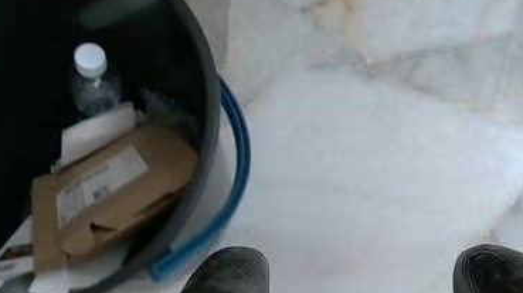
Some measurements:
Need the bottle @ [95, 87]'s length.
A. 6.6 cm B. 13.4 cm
A.
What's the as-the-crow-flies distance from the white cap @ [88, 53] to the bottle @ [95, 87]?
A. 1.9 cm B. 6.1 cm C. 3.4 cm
C.
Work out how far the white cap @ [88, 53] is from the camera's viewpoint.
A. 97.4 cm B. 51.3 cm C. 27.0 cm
B.
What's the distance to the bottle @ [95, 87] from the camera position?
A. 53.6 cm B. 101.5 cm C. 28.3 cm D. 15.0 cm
A.
